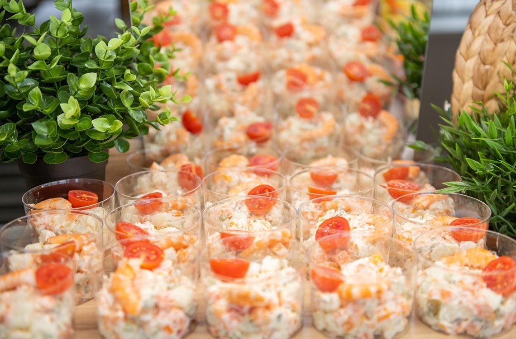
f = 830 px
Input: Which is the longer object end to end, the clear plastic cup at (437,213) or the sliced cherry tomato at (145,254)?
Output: clear plastic cup
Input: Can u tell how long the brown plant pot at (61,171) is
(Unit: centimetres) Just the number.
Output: 7.3
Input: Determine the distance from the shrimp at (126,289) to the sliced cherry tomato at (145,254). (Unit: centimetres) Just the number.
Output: 4.0
